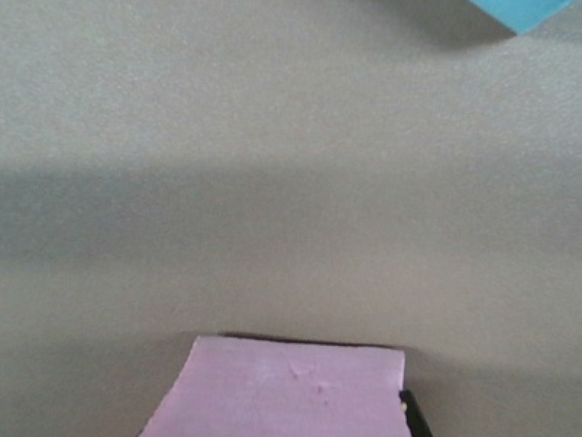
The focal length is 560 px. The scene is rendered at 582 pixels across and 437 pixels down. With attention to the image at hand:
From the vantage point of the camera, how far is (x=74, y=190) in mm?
178

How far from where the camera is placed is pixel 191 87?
0.168m

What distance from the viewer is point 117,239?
7.03 inches

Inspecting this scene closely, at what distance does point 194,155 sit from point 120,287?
49 mm

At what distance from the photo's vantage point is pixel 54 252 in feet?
0.598

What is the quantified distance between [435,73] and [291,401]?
0.320 ft

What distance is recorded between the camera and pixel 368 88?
16.1cm

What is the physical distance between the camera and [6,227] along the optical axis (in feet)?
0.602

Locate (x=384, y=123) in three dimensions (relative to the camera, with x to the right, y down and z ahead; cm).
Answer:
(2.7, -2.8, 16.1)

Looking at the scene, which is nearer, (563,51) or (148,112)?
(563,51)

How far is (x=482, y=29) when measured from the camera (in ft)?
0.503

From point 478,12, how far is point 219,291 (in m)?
0.112

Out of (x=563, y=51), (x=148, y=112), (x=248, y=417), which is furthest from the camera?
(x=148, y=112)

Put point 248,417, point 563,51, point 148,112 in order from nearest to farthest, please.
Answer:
point 248,417 < point 563,51 < point 148,112

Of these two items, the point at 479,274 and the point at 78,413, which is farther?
the point at 78,413

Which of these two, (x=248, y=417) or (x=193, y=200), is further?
(x=193, y=200)

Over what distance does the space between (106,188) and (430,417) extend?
0.404 feet

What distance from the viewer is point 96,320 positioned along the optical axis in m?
0.184

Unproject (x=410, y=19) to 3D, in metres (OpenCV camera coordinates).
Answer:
(0.034, -0.057, 0.156)

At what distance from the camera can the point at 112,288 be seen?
7.14 inches

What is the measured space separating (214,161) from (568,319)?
4.56 inches

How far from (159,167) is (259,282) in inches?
1.84

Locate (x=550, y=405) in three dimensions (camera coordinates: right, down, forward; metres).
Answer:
(0.079, 0.057, 0.166)
